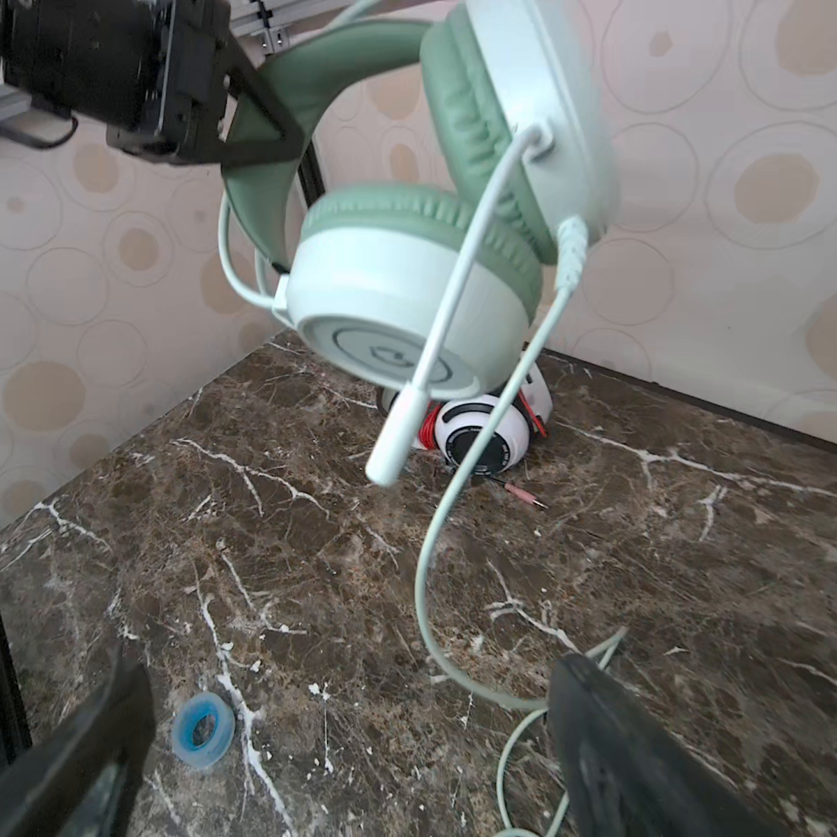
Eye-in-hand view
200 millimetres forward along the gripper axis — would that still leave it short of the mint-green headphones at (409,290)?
No
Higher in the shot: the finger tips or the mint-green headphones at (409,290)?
The mint-green headphones at (409,290)
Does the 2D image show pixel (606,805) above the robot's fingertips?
No
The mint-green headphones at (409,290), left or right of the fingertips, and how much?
Right: 0.8 inches
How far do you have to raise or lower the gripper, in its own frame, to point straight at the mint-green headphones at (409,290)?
Up: 2.0 inches
